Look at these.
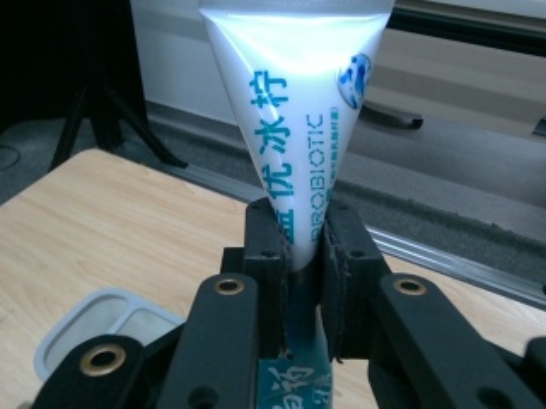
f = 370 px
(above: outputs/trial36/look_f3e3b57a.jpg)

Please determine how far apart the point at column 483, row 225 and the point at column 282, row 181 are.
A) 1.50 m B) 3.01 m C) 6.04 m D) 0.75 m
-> A)
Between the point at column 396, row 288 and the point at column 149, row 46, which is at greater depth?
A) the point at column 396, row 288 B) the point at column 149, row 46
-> B)
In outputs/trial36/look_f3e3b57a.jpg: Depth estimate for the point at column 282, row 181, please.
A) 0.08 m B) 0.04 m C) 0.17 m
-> A)
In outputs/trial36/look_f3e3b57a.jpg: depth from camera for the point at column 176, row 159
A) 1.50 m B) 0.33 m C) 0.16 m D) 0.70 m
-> A)
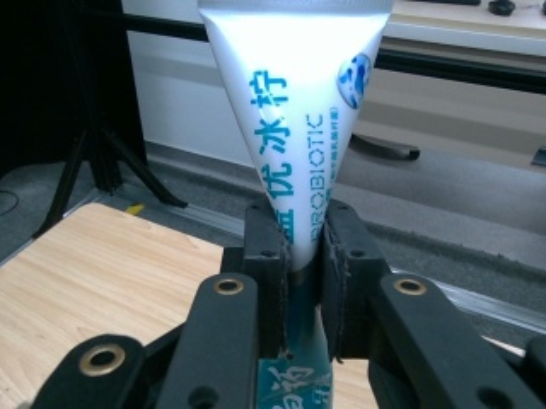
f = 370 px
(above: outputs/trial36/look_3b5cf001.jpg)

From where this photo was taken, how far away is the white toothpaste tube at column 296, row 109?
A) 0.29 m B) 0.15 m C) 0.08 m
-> C)
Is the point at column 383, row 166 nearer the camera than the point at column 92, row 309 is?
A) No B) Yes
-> A)
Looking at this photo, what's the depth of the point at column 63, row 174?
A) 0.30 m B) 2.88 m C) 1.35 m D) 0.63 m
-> C)
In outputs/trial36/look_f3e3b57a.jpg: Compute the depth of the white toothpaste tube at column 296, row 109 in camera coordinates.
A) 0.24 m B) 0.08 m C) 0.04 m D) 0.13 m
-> B)
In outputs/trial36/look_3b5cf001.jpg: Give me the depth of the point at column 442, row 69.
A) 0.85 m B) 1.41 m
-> A)
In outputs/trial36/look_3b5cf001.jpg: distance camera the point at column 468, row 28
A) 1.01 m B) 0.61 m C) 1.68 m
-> A)
